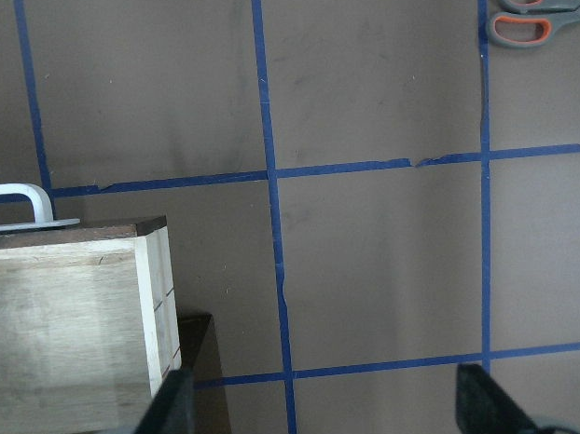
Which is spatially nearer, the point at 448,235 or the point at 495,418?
the point at 495,418

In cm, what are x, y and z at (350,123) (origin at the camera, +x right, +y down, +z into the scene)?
(6.5, -10.2, 47.1)

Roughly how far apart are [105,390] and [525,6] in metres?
0.556

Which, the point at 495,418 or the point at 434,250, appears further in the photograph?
the point at 434,250

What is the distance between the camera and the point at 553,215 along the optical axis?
49.7cm

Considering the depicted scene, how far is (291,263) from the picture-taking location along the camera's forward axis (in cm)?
49.3

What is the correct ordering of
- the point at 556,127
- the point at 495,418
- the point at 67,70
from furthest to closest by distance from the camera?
the point at 556,127 → the point at 67,70 → the point at 495,418

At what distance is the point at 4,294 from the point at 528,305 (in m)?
0.545

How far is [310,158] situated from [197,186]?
5.02 inches

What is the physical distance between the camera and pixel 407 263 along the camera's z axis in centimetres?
49.9

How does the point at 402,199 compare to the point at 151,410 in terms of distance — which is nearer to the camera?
the point at 151,410

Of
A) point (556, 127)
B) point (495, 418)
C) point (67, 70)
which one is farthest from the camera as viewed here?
point (556, 127)

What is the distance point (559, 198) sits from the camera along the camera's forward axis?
1.620 ft

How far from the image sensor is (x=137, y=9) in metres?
0.444

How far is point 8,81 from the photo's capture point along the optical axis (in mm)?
450

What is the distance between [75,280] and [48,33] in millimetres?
266

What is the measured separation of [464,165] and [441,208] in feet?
0.176

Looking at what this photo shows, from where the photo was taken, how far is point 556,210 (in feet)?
1.627

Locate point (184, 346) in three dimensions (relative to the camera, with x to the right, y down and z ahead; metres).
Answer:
(-0.105, 0.129, 0.427)

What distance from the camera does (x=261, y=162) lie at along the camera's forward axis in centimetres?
47.4

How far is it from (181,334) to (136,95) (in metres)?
0.258

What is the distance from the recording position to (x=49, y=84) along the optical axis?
0.452m

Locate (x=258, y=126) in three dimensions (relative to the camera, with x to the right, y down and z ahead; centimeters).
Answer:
(-3.4, -9.8, 46.7)
